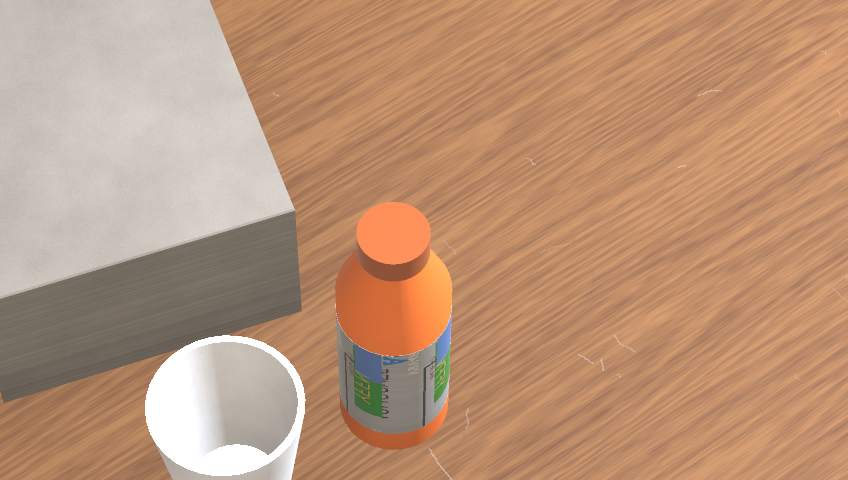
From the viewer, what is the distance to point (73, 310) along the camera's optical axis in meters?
1.031

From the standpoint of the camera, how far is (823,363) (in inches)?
42.84

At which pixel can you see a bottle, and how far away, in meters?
(393,330), 0.978 meters

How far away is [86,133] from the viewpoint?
1049 millimetres

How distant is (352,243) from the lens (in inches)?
44.14

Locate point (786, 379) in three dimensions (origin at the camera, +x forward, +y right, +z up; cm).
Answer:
(108.3, 16.5, -6.4)

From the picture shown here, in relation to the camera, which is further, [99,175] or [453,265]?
[453,265]

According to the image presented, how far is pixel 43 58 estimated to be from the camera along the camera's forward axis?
1.072 m

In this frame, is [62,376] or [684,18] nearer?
[62,376]

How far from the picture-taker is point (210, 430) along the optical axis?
1.045 m

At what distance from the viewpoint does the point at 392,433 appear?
1.049 metres

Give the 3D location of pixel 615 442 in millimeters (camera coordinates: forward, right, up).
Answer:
(1065, 86, -91)

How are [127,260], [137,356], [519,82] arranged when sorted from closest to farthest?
[127,260] < [137,356] < [519,82]

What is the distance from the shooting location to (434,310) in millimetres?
981

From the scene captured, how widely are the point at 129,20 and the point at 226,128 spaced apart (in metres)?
0.076

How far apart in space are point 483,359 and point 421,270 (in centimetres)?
13.4

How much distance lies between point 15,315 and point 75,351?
0.158ft

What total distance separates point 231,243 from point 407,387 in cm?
10.0
